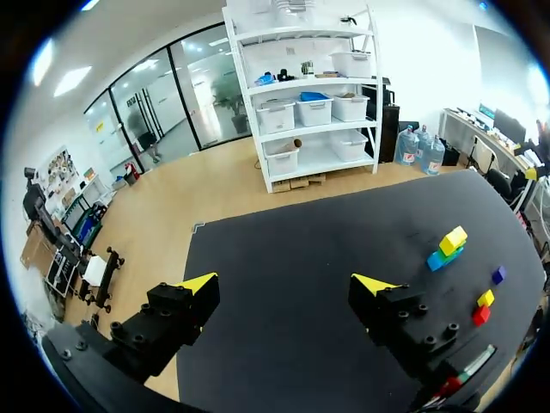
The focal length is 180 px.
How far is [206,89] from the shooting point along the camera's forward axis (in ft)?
7.409

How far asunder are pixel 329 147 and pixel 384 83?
3.298 feet

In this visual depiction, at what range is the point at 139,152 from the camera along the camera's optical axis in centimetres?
267.5

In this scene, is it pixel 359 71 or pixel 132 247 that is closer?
pixel 359 71

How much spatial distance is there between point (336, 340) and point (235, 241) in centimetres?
30.7

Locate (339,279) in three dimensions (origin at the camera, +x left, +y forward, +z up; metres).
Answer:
(-0.106, 0.311, -0.129)

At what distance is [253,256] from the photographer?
378 mm

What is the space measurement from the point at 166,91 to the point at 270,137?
8.019ft

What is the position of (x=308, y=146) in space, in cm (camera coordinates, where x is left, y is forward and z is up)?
(-28.0, 195.2, 71.9)

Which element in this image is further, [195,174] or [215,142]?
[215,142]

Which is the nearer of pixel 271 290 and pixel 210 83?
pixel 271 290

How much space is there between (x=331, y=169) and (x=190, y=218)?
1.474m

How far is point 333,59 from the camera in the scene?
115.4cm

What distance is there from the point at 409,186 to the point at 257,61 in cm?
166.9

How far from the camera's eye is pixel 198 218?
164.7 cm

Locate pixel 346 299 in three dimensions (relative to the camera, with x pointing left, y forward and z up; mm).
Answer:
(-112, 279, -158)

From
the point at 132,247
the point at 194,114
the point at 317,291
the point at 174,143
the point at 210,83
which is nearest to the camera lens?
the point at 317,291

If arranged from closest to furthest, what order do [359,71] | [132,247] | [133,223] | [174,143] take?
1. [359,71]
2. [132,247]
3. [133,223]
4. [174,143]

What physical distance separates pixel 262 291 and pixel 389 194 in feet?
1.371

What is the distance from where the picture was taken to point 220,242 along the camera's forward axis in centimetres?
42.0

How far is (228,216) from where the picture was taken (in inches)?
63.23

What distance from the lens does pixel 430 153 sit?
56.94 inches

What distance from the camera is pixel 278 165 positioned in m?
1.592
